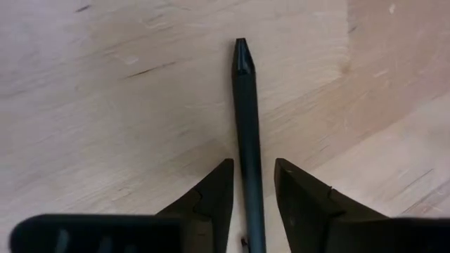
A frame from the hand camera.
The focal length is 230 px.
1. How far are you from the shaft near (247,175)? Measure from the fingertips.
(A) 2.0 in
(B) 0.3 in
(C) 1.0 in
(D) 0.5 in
C
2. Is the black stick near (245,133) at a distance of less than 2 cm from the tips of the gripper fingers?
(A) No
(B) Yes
A
